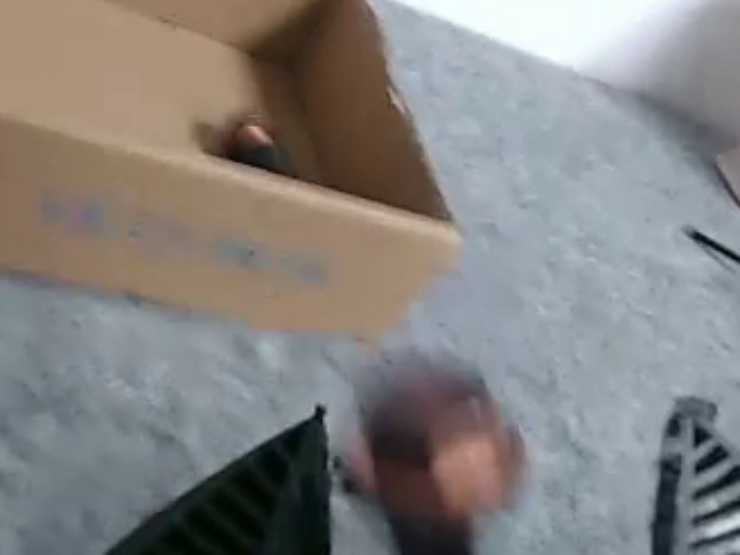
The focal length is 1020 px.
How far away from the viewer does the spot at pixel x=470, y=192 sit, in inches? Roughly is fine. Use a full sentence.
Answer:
Relative to the camera, the spot at pixel x=470, y=192 sits at a depth of 17 inches.
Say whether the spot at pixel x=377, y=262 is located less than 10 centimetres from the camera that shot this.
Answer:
no
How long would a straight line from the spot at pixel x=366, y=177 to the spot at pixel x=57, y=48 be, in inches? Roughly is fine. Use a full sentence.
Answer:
The 3D distance between the spot at pixel x=366, y=177 and the spot at pixel x=57, y=48 comes to 4 inches.
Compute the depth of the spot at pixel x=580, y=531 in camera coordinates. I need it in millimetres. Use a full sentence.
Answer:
The z-distance from the camera to the spot at pixel x=580, y=531 is 313 millimetres.
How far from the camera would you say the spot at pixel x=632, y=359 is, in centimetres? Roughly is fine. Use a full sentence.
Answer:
The range from the camera to the spot at pixel x=632, y=359 is 40 centimetres.
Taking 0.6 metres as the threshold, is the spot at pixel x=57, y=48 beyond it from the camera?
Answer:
no
